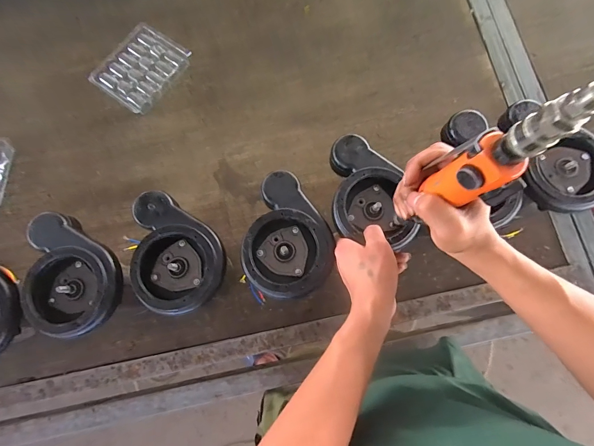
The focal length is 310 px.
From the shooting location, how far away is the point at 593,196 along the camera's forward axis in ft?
1.357

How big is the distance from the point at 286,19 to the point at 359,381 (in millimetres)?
753

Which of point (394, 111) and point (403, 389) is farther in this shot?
point (394, 111)

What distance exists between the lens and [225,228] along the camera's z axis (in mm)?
607

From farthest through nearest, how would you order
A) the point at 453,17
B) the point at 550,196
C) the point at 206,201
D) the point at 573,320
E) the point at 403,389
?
the point at 453,17
the point at 206,201
the point at 550,196
the point at 403,389
the point at 573,320

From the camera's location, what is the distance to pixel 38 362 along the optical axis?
571mm

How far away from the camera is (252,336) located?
22.10 inches

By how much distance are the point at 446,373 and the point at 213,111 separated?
630 millimetres

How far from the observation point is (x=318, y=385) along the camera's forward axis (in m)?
0.287

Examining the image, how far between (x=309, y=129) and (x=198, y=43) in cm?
32.8

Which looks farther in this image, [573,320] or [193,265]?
[193,265]

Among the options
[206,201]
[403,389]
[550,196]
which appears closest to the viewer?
[403,389]

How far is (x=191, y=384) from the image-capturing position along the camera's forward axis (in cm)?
54.8

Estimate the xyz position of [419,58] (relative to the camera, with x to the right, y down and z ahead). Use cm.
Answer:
(26.2, -35.0, 66.6)

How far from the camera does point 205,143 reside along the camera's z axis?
65.5 centimetres

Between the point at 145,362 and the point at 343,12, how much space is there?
33.00 inches

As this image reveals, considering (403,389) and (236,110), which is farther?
(236,110)

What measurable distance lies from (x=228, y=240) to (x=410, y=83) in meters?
0.498

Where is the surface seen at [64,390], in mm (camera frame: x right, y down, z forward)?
(-406, 293, 546)

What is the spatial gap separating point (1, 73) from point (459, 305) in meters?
1.099

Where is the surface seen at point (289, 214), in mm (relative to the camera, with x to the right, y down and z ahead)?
(-10, -11, 419)

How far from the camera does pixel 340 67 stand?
683 millimetres

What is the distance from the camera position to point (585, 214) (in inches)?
23.40
